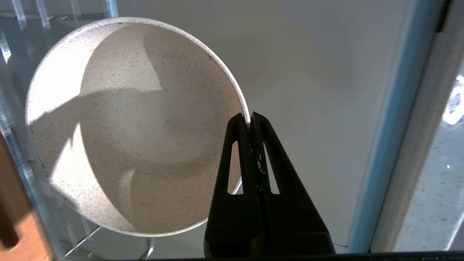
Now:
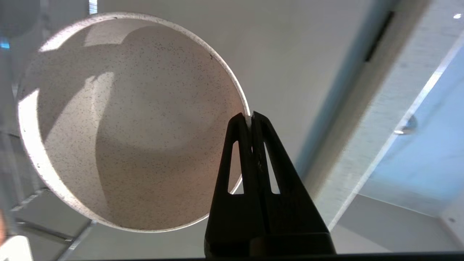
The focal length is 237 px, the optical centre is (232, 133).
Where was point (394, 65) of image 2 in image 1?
out of view
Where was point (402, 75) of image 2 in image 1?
out of view
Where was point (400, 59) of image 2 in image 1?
out of view
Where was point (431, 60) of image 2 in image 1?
out of view
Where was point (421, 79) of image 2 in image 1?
out of view
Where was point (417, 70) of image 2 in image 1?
out of view
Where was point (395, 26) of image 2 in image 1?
out of view
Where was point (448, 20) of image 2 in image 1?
out of view
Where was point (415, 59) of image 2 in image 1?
out of view
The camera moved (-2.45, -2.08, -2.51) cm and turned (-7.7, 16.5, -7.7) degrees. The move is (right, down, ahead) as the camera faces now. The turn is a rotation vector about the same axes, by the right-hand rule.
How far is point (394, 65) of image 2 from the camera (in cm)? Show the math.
In image 1: out of view, so can't triangulate
Depth ≈ 21.2 cm
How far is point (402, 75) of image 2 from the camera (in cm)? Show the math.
In image 1: out of view, so can't triangulate
Depth ≈ 21.5 cm
